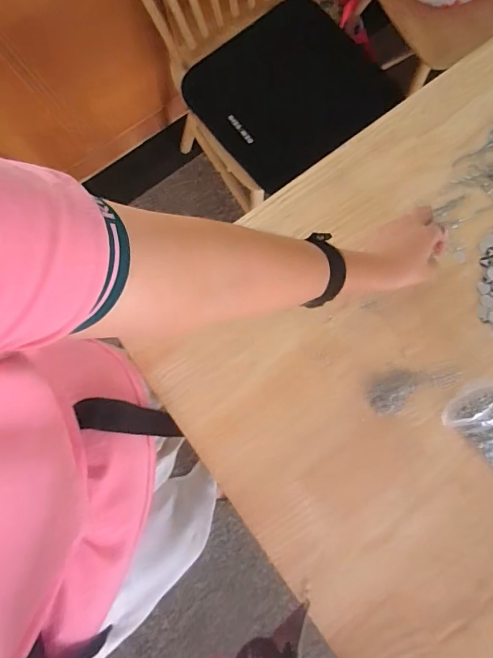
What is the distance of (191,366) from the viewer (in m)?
0.57

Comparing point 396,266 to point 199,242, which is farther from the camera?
point 396,266

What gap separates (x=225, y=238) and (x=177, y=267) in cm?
5.1

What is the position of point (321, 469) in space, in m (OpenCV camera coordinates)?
(0.093, 0.166, 0.560)

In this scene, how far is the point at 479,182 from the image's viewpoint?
56.7cm

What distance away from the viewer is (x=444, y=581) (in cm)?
54.4

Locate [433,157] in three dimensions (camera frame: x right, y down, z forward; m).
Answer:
(0.259, -0.237, 0.573)

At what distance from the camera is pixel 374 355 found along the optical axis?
1.834ft

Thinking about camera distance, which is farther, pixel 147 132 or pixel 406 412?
pixel 147 132

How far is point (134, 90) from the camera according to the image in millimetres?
1157

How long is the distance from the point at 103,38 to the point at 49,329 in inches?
39.53

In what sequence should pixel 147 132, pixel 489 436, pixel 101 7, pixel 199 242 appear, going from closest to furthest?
pixel 199 242 → pixel 489 436 → pixel 101 7 → pixel 147 132

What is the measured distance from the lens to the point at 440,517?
54.9 centimetres

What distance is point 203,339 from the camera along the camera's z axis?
571mm

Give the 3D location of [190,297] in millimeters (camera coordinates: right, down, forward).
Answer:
(-40, -24, 325)

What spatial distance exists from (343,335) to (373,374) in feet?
0.20

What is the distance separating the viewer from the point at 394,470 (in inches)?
21.72

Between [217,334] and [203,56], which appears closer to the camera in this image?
[217,334]

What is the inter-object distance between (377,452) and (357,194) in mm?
332

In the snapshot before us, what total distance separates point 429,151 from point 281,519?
0.51m

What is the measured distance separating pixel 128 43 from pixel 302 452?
3.293ft

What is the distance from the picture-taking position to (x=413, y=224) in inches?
19.71

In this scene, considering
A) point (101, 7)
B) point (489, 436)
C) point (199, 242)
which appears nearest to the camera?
point (199, 242)
